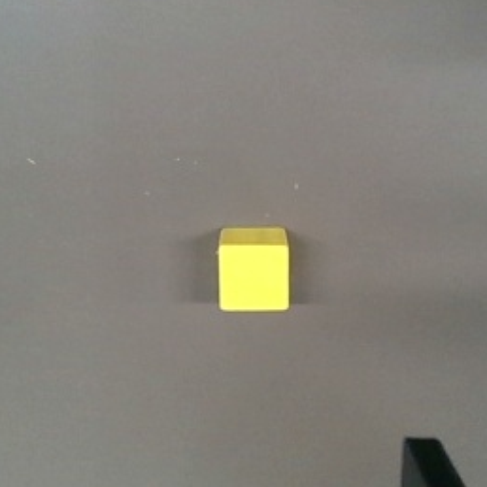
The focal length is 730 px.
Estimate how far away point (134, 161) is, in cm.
55.0
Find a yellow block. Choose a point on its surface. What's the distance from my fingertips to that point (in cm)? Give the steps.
Where the fingertips would meet: pixel (194, 455), depth ≈ 16.4 cm
Yellow block: pixel (251, 253), depth ≈ 51.3 cm
Ahead = object depth − fingertip depth = 51.3 − 16.4 = 34.9 cm
Right of the fingertips ≈ 1.7 cm
Down from the fingertips ≈ -1.5 cm
Straight-line distance = √(ahead² + right² + down²) = √(34.9² + 1.7² + (-1.5)²) = 35.0 cm
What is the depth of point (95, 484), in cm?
60.9
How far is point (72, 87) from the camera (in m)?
0.54
